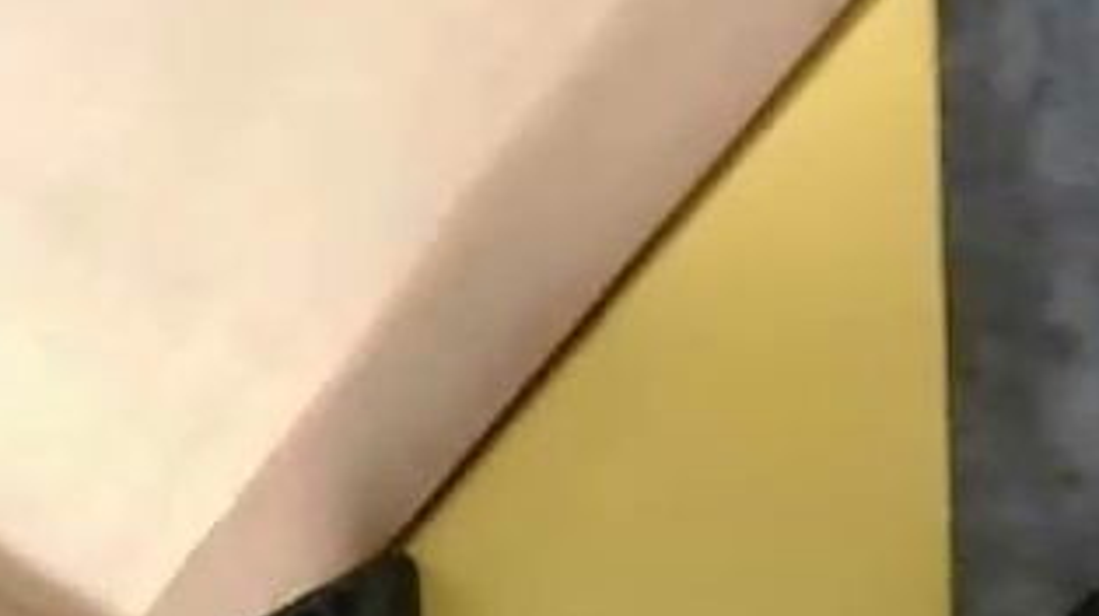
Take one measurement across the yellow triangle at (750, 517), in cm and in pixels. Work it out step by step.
Actual size ≈ 4.0 cm
Edges: (421, 526), (949, 512)
Apparent size = √((949 - 421)² + (526 - 512)²) = 528 px
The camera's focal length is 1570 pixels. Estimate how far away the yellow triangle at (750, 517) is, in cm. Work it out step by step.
Depth = focal length · actual size / apparent size = 1570 · 4.0 / 528 = 11.9 cm
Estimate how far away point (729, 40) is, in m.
0.105
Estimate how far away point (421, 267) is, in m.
0.116
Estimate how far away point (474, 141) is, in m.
0.113
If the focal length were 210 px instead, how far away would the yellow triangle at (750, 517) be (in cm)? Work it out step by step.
Depth = focal length · actual size / apparent size = 210 · 4.0 / 528 = 1.6 cm
